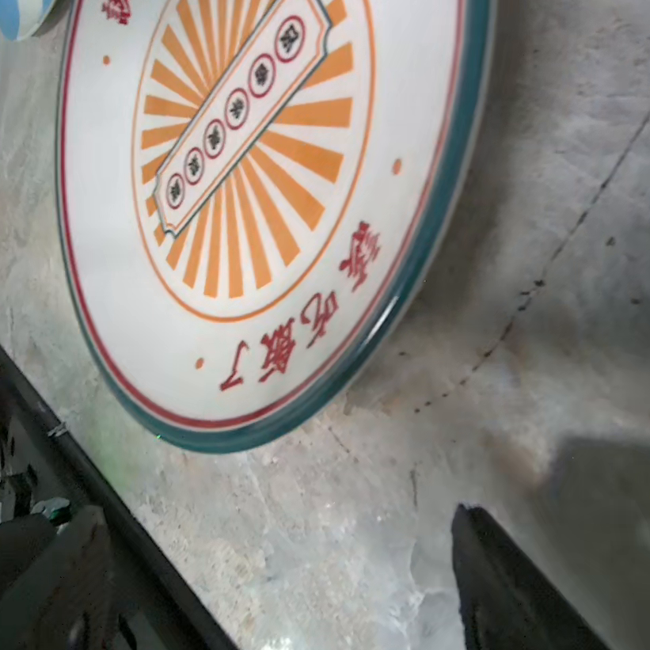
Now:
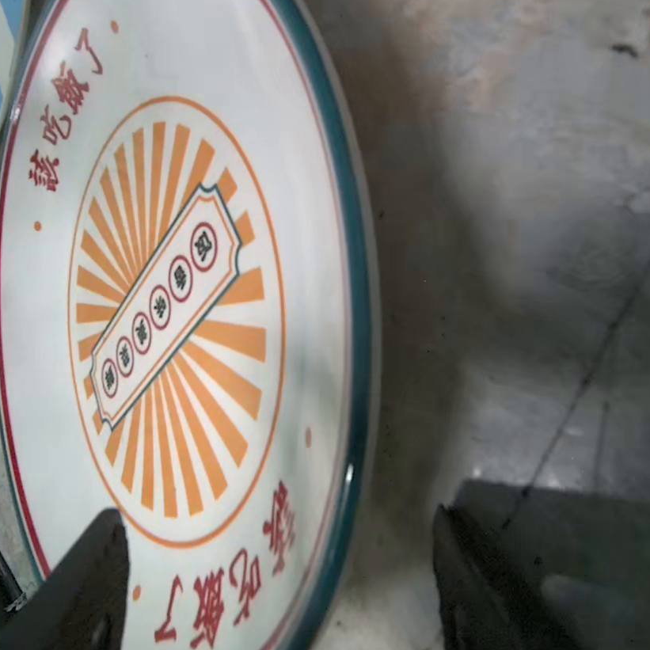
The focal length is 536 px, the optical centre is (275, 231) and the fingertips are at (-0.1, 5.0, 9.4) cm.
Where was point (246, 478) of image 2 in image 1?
[321, 236]
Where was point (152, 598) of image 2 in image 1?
[216, 362]
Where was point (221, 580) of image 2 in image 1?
[291, 326]
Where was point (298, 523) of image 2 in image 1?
[381, 240]
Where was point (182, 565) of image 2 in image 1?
[248, 331]
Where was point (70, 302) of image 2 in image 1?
[135, 132]
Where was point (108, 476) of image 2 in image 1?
[170, 280]
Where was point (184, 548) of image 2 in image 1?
[250, 317]
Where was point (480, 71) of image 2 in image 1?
out of view
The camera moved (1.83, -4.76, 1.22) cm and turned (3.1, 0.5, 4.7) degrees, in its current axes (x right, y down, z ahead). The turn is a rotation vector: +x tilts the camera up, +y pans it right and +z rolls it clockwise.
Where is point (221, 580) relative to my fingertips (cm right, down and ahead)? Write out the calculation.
In image 1: (291, 326)
Lens distortion: small
Without the rotation = (291, 326) rotated by (-3.1, -0.5, -4.7) degrees = (295, 355)
Disparity in y = 355 − 580 = -225 px
Pixels from centre = 355 − 231 = 124 px
Depth = (focal length × move down − pixels from centre × move ahead) / disparity = (536 × (-4.76) − 124 × 1.22) / (-225) = (-2551.36 − 151.28) / (-225) = -2702.64 / (-225) = 12.0 cm
Right of the camera ≈ -1.2 cm
Down from the camera ≈ 7.4 cm
Offset = (right, down, depth) − fingertips = (-1.2, 7.4, 12.0) − (-0.1, 5.0, 9.4) = (-1.1, 2.4, 2.6) cm
Between the fingers? no
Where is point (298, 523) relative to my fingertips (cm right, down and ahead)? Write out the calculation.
In image 1: (381, 240)
Lens distortion: small
Without the rotation = (381, 240) rotated by (-3.1, -0.5, -4.7) degrees = (378, 260)
Disparity in y = 260 − 523 = -263 px
Pixels from centre = 260 − 231 = 29 px
Depth = (focal length × move down − pixels from centre × move ahead) / disparity = (536 × (-4.76) − 29 × 1.22) / (-263) = (-2551.36 − 35.38) / (-263) = -2586.74 / (-263) = 9.8 cm
Right of the camera ≈ 0.4 cm
Down from the camera ≈ 5.0 cm
Offset = (right, down, depth) − fingertips = (0.4, 5.0, 9.8) − (-0.1, 5.0, 9.4) = (0.5, 0.0, 0.4) cm
Between the fingers? yes
